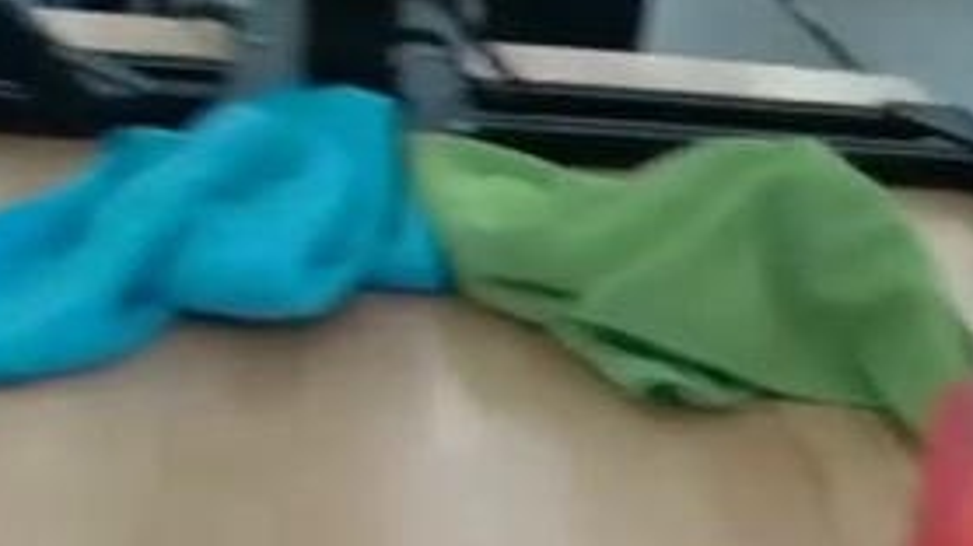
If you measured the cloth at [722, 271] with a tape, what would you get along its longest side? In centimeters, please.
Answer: Approximately 20.6 centimeters.
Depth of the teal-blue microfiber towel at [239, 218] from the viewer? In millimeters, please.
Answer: Approximately 457 millimeters.
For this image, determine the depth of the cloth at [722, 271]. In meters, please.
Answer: Approximately 0.443 meters.
